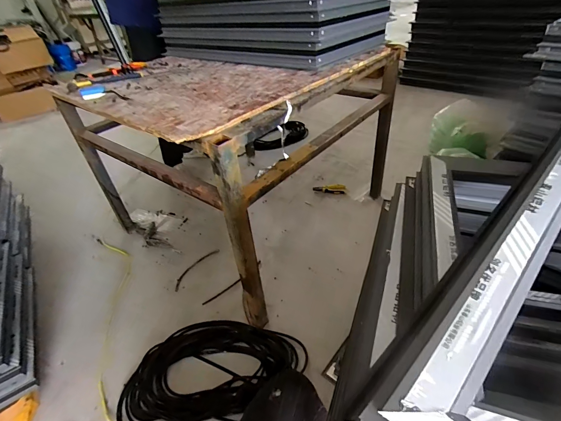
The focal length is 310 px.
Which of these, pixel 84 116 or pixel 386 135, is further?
pixel 386 135

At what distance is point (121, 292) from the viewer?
4.218 feet

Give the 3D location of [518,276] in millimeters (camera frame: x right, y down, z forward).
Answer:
(211, 59, 271)

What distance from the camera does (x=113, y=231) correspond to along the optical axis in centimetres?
154.5

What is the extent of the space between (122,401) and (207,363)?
26.5cm

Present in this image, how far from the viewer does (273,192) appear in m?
1.76

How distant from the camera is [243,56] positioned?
1.19 m

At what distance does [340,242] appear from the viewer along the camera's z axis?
1.39 m

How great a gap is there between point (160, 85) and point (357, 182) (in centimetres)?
114.7

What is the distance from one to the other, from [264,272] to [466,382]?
1.12 m

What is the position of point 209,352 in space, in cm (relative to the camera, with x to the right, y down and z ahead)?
(-24.2, 48.4, 104.3)

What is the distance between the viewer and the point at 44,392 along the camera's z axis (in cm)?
96.4

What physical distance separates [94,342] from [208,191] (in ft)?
2.56

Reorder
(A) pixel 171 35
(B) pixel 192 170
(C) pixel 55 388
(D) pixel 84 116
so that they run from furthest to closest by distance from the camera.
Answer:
(B) pixel 192 170 > (A) pixel 171 35 > (D) pixel 84 116 > (C) pixel 55 388

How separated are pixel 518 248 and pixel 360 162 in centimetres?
174.1

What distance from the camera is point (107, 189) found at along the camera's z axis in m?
1.40

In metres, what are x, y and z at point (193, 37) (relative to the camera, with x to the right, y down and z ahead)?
(-0.379, -0.751, 1.333)

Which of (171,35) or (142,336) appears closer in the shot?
(142,336)

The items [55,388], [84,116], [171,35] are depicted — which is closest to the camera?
[55,388]

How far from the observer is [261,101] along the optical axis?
803 mm

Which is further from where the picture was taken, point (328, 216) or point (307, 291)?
point (328, 216)

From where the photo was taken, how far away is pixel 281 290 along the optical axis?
1.24 meters

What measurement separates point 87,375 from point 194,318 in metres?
0.38
